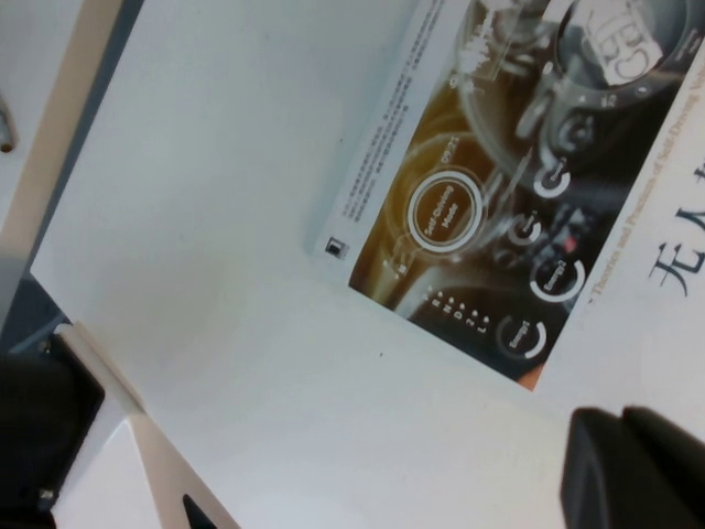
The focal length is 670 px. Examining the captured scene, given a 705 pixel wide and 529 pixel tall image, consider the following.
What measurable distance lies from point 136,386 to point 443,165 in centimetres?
26.4

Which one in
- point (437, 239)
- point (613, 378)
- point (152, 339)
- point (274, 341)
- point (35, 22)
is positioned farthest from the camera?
point (35, 22)

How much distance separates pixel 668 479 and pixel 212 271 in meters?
0.355

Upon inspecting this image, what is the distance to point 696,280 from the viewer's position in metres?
0.238

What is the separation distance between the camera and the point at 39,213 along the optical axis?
617 millimetres

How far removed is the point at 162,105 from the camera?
0.480 m

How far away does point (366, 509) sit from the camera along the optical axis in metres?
0.321

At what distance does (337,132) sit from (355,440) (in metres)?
0.165

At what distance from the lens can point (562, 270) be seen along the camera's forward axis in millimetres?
269

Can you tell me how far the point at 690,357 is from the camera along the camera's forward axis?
236 millimetres

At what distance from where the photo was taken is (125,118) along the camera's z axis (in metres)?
0.509

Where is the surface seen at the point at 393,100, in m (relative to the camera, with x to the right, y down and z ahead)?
(0.022, -0.091, 0.341)

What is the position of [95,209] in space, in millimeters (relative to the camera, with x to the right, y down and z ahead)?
(-195, -54, 516)

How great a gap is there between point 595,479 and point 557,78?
0.733 feet

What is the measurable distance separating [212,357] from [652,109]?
273 millimetres

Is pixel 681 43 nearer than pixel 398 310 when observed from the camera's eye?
Yes

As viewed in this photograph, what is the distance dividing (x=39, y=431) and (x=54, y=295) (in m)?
0.148

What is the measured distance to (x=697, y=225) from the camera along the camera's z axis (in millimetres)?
241

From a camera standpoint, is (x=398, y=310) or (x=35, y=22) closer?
(x=398, y=310)

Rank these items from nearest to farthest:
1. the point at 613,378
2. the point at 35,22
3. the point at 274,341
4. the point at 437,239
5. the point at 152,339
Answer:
the point at 613,378 → the point at 437,239 → the point at 274,341 → the point at 152,339 → the point at 35,22

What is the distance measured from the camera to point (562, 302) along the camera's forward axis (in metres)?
0.267

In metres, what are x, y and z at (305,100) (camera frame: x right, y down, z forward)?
(-0.026, -0.104, 0.389)
